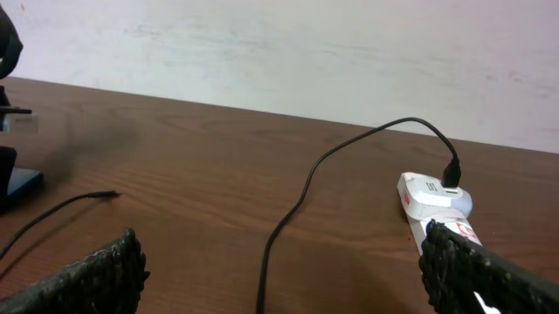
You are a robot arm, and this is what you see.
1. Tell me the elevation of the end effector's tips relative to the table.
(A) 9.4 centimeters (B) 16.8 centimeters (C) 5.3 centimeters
(B) 16.8 centimeters
